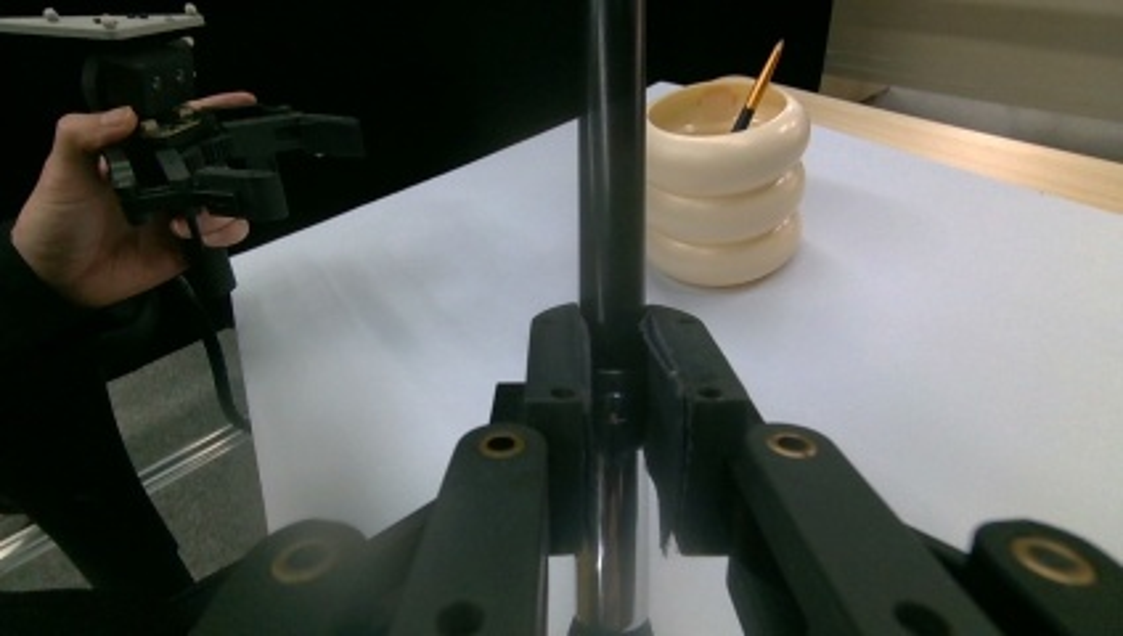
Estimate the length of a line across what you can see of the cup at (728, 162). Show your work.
Physical size ~ 12.9 cm
Edge pixels: (728, 78), (728, 284)
Apparent size = 284 - 78 = 206 px
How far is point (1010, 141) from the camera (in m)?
0.459
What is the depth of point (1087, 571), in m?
0.051
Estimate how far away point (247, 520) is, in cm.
112.7
